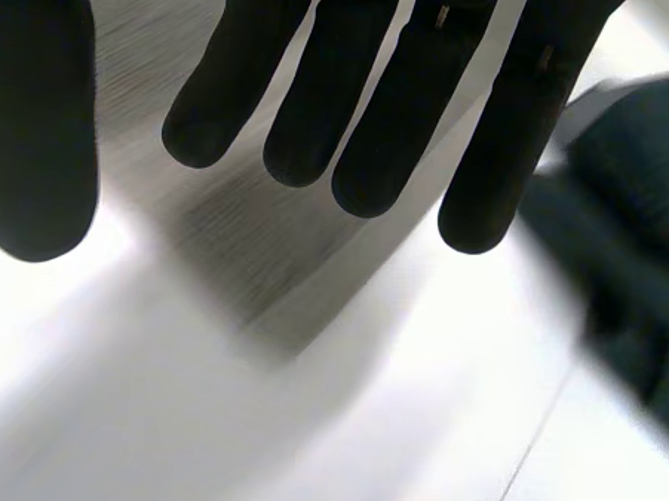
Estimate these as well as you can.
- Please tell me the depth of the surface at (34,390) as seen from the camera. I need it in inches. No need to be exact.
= 7
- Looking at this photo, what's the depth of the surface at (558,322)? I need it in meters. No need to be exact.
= 0.27
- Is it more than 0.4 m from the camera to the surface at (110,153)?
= No.
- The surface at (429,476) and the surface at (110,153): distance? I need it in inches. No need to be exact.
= 6
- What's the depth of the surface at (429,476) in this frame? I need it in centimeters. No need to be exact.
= 21
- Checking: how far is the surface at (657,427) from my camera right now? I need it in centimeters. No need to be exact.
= 27
